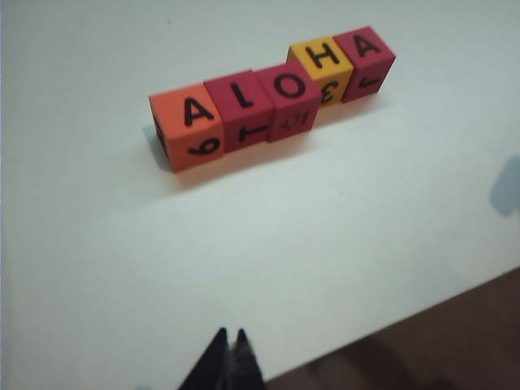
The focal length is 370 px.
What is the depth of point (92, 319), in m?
0.284
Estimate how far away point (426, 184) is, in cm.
38.0
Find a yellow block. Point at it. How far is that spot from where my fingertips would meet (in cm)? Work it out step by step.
Where the fingertips would meet: pixel (230, 343), depth ~ 9.5 cm
Yellow block: pixel (327, 65), depth ~ 37.8 cm
Ahead = object depth - fingertip depth = 37.8 - 9.5 = 28.3 cm
Right of the fingertips ~ 7.1 cm
Down from the fingertips ~ -17.1 cm
Distance = sqrt(ahead**2 + right**2 + down**2) = sqrt(28.3**2 + 7.1**2 + (-17.1)**2) = 33.8 cm
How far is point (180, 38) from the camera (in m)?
0.440
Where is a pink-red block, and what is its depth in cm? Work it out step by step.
Position in the image: (295, 95)
Edge pixels: (279, 65), (298, 131)
Span in the image = sqrt((298 - 279)**2 + (131 - 65)**2) = 69 px
Physical span ~ 6.9 cm
Distance from the camera = focal length * physical span / span in the image = 370 * 6.9 / 69 = 37.0 cm
